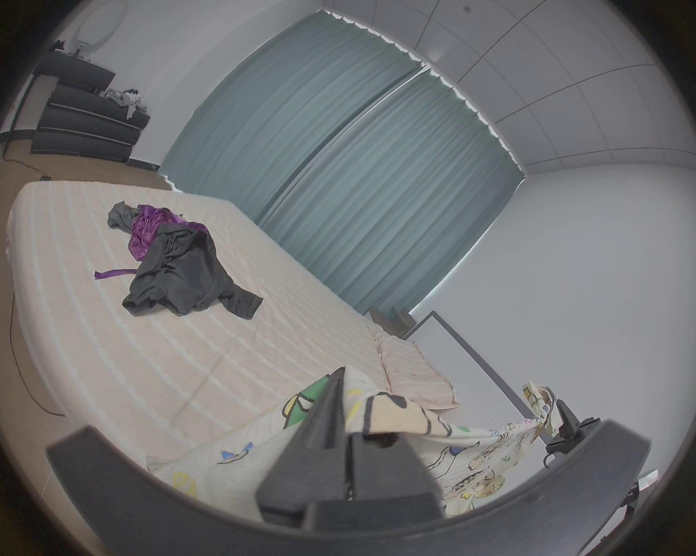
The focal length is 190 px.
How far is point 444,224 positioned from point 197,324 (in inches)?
78.10

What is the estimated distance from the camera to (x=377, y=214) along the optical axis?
1.665 m

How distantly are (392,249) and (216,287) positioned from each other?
1.539 metres

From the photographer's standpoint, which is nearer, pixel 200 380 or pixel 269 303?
pixel 200 380

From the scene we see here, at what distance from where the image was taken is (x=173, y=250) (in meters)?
0.418

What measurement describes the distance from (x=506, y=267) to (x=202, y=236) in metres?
1.829

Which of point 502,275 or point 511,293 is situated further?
point 502,275

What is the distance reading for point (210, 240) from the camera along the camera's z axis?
50.9 cm

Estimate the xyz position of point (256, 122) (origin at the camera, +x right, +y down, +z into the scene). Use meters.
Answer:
(-0.890, -1.540, 1.398)

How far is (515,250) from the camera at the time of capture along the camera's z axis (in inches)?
47.23

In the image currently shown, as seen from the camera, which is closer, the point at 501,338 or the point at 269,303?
the point at 269,303

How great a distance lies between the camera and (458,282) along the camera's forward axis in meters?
1.607

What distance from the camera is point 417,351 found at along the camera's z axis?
1.335 meters

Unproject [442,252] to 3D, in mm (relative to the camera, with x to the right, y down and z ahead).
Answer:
(974, -262, 1779)

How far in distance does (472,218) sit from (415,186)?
70.7 cm

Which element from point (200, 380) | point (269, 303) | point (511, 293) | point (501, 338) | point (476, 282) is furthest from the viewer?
point (476, 282)

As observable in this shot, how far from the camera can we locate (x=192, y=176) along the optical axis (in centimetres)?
151.6

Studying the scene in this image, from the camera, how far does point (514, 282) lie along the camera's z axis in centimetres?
104.4

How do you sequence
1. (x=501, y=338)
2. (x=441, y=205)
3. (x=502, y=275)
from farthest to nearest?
(x=441, y=205), (x=502, y=275), (x=501, y=338)

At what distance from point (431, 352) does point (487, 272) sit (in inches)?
32.33

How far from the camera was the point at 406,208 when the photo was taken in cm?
165.1

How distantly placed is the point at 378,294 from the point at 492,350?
116.1 centimetres

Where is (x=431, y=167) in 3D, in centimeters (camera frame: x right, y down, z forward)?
(81.3, -107.0, 154.4)
